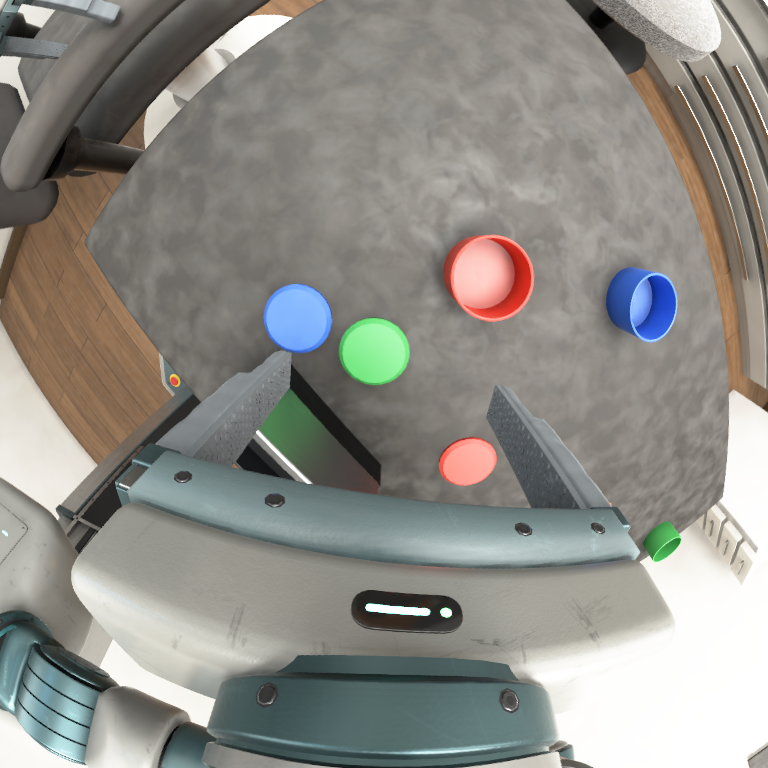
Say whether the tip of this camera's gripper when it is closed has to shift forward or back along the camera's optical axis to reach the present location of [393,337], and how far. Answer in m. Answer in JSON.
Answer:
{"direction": "forward", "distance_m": 0.185}

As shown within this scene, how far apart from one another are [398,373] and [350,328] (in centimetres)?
8.1

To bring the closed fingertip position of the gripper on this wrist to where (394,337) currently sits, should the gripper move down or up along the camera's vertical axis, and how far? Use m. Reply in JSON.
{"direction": "up", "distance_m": 0.056}

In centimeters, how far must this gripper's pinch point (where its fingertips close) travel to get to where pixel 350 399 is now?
23.6

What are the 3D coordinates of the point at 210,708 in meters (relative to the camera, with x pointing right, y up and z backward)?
(-1.057, -1.976, -1.152)

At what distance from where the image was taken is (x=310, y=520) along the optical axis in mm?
66

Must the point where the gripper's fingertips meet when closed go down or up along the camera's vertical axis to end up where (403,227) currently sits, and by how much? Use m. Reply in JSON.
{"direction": "up", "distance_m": 0.177}

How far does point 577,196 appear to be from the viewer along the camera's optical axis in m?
0.320

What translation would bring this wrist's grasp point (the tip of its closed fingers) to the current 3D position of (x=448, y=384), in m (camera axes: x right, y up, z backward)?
(0.078, 0.001, -0.218)

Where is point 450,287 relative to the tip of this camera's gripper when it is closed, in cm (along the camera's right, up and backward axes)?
(6.4, 10.1, -12.6)

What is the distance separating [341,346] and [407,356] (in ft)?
0.265

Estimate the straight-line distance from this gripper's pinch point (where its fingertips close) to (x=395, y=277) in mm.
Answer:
207

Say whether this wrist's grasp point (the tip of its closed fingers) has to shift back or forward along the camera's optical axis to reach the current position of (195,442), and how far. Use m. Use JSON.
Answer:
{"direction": "back", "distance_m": 0.109}

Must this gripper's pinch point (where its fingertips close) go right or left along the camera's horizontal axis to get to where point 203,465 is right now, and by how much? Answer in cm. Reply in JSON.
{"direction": "left", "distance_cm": 5.0}

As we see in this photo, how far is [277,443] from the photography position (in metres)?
0.295

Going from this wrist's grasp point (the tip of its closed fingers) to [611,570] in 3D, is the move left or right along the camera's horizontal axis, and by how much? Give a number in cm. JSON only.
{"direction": "right", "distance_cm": 4.7}

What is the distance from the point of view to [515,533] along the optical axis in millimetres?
69

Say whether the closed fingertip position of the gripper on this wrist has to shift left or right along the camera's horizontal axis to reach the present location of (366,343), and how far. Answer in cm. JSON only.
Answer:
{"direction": "left", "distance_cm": 2.6}

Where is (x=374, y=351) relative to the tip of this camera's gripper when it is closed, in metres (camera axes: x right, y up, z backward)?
(-0.016, 0.040, -0.192)

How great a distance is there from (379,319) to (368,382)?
0.080m
